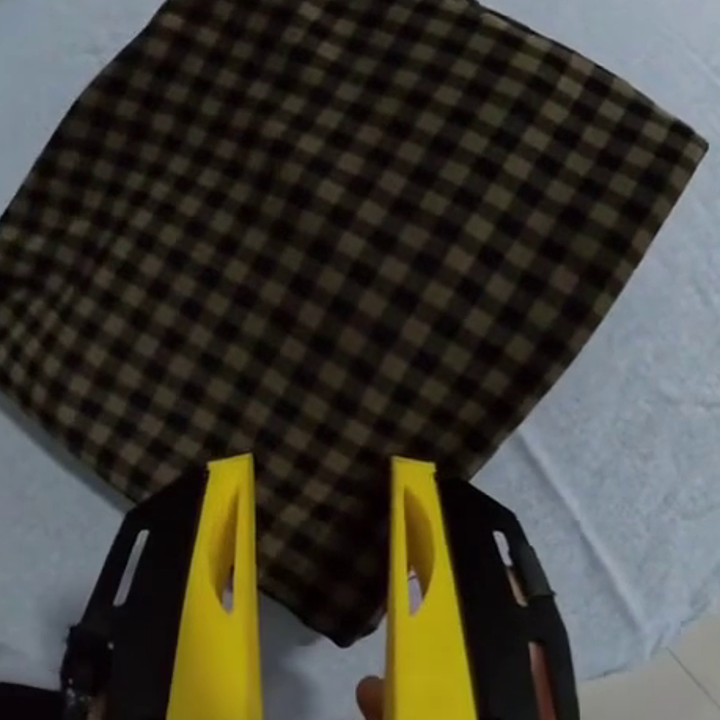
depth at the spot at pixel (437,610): 2.7 in.
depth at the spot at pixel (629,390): 8.1 in.
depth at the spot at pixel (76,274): 7.6 in.
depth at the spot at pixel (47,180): 7.2 in.
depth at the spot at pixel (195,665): 2.2 in.
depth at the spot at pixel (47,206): 7.4 in.
